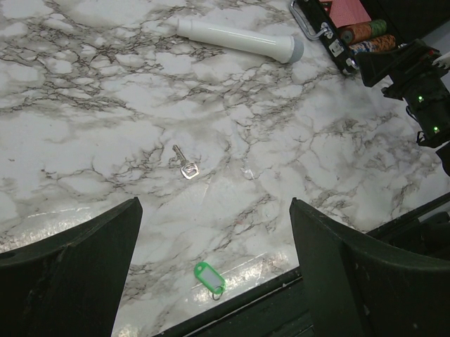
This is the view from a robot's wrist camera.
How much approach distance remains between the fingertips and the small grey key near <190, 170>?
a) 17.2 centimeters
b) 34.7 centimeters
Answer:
a
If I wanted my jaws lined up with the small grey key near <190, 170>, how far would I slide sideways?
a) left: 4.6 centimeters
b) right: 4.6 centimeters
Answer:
a
